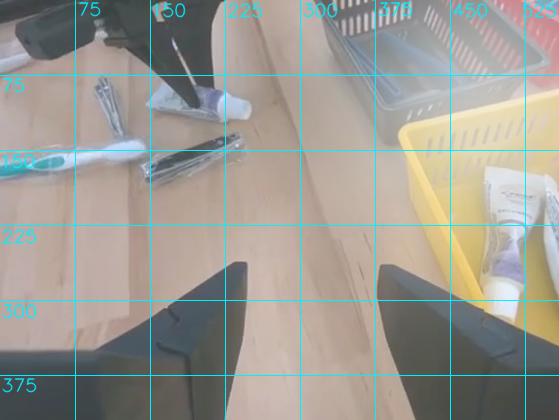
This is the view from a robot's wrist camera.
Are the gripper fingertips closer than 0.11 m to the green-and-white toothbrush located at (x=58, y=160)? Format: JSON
{"answer": false}
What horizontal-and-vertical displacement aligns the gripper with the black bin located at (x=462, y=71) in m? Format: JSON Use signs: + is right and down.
{"right_m": 0.132, "down_m": -0.055}
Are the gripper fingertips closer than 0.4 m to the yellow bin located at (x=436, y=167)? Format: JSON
{"answer": true}
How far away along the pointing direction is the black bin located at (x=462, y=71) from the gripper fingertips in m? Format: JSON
{"answer_m": 0.227}
